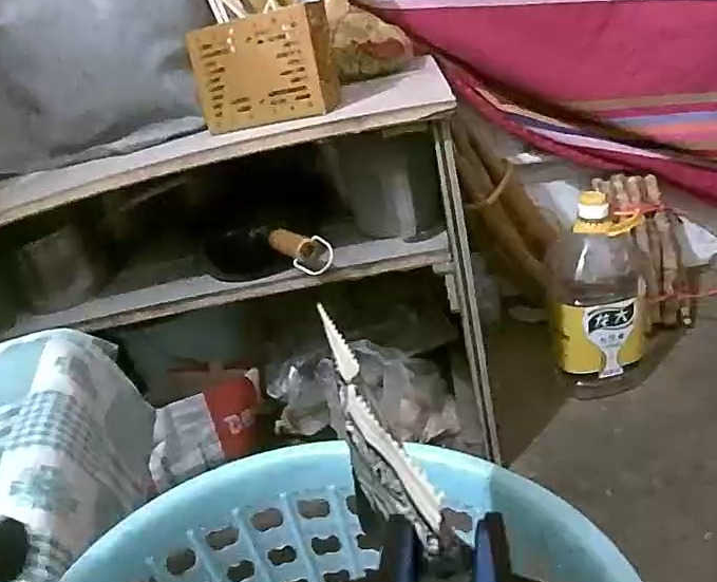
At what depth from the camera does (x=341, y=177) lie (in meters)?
0.894

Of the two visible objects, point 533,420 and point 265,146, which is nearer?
point 265,146

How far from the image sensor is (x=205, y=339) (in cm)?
106.3

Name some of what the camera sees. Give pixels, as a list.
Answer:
- silver-black foil wrapper [381,440]

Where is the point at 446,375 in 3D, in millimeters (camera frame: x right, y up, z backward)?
(141, -136, -1041)

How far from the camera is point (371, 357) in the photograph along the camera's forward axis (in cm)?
95.2

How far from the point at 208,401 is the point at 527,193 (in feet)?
2.174

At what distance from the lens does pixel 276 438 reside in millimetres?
1058

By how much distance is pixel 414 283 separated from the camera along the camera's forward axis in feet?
3.534

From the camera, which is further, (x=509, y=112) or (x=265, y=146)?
(x=509, y=112)

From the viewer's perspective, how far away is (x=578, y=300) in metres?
0.974

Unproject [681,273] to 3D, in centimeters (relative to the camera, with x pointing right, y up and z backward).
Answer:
(64.0, 4.7, -118.7)

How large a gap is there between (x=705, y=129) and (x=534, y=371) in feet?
1.814

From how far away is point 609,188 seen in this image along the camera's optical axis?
0.997 m

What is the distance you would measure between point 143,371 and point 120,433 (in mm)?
596

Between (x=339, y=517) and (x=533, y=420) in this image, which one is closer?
(x=339, y=517)

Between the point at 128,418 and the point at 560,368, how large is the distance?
0.758m

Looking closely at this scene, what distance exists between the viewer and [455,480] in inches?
10.38
